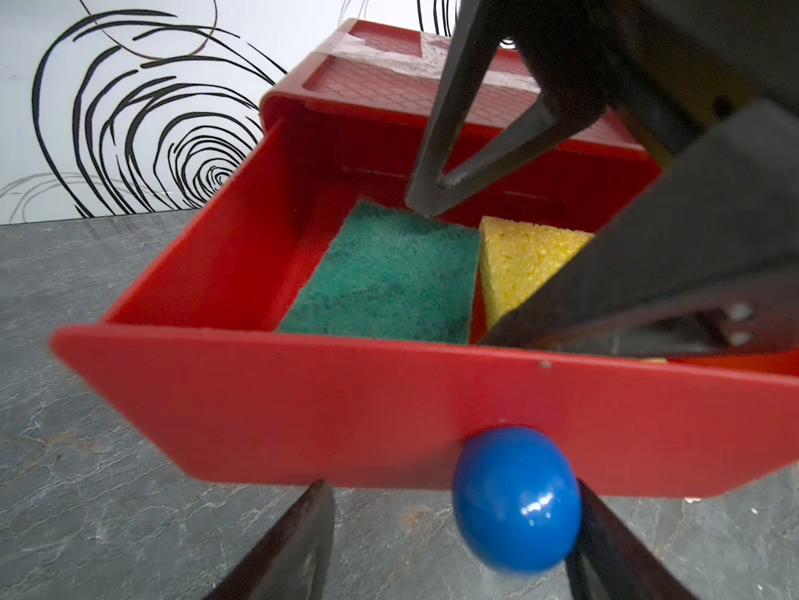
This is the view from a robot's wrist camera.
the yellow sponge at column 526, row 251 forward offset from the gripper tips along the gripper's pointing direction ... 89 mm.
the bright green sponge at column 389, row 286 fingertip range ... 78 mm.
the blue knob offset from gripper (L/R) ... Right by 15 mm.
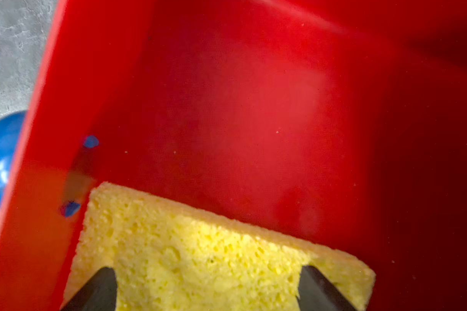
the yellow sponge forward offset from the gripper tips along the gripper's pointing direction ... 7 mm.
